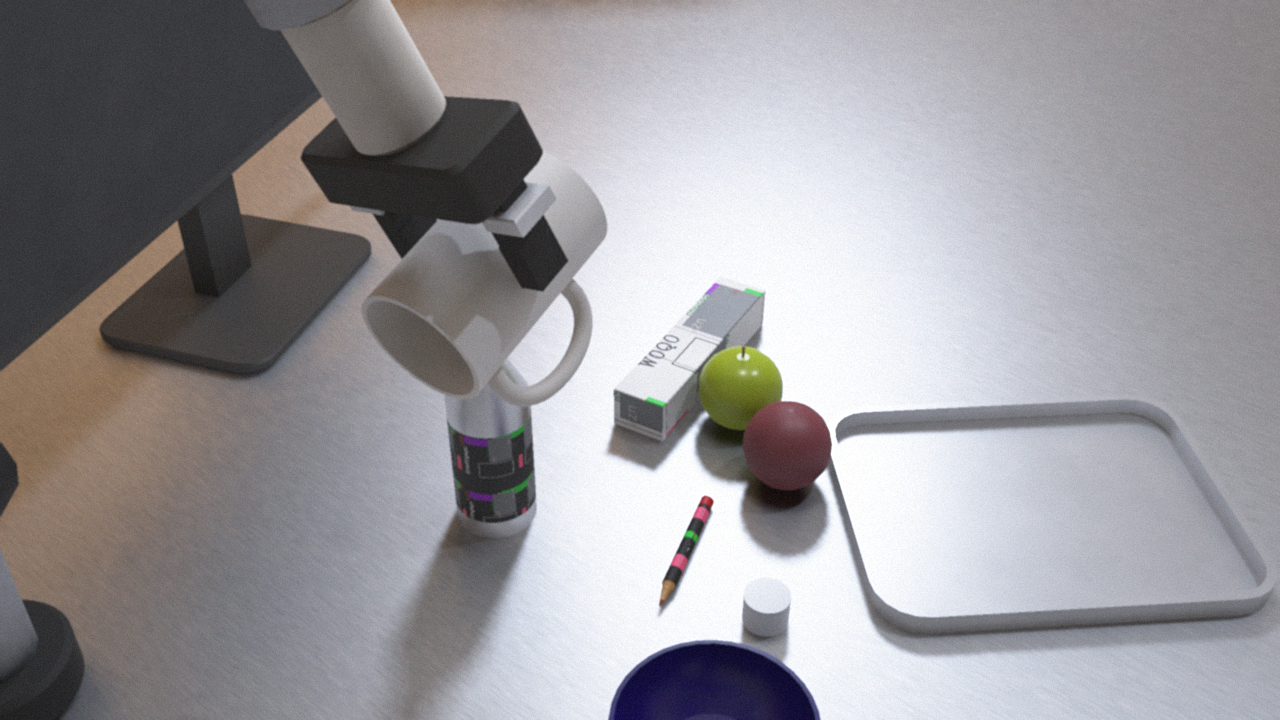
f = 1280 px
Estimate the camera's range to the pen located at column 686, row 547. Approximately 90.1cm.
depth check: the spot at column 148, row 191 vs the spot at column 1191, row 613, which is farther The spot at column 148, row 191.
how about the bottle located at column 492, row 461, is it farther than 200cm from the camera No.
Depth check: is the cap located at column 766, row 606 in front of the box located at column 686, row 357 from the camera's point of view? Yes.
Would the spot at column 326, row 285 be farther from the viewpoint than the spot at column 1107, row 154? No.
How far does the spot at column 977, row 369 lie from the point of view of this shot? Approximately 108.4cm.
Please tell me the depth of the spot at column 165, row 334 as seen from the camera. Approximately 110.1cm.
Based on this photo, what's the distance between the cap located at column 766, row 606 and the box located at column 686, row 357? Approximately 25.9cm.
